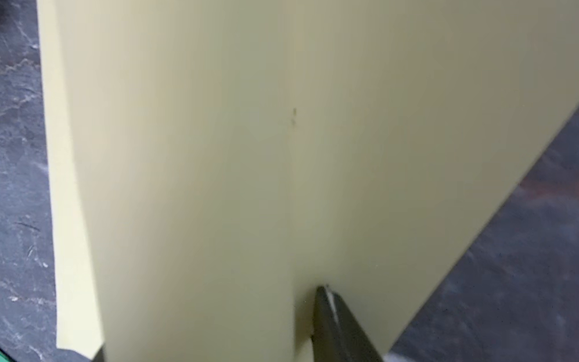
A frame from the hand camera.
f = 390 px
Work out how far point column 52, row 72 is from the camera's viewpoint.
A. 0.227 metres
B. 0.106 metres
B

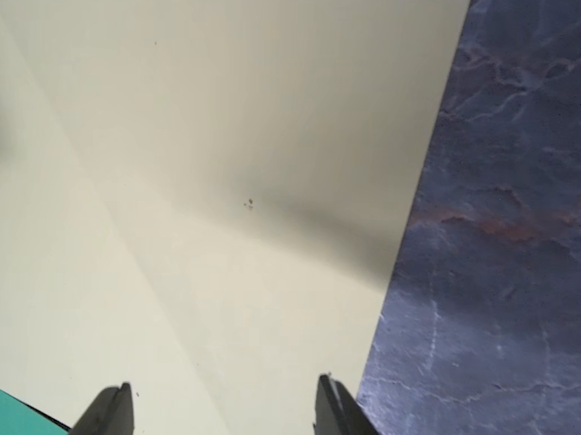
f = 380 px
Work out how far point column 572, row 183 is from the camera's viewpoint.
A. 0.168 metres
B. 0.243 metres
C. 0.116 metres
C

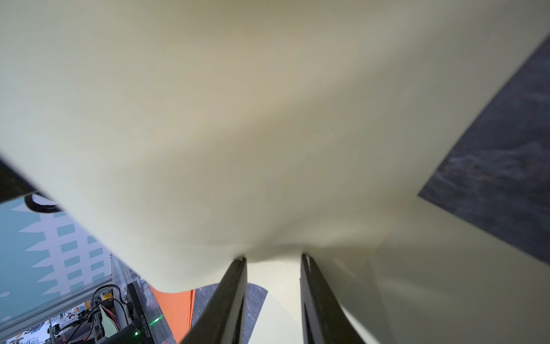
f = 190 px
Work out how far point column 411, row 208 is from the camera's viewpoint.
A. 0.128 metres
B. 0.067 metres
B

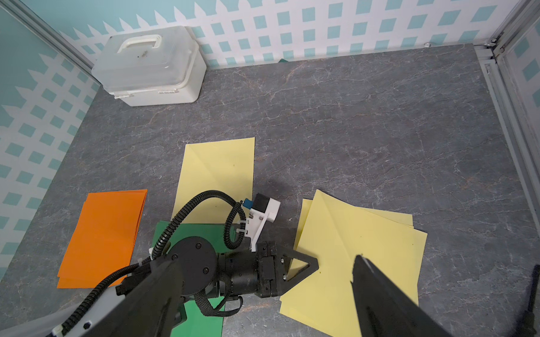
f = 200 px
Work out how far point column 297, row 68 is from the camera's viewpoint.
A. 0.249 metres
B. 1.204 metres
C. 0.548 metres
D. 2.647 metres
C

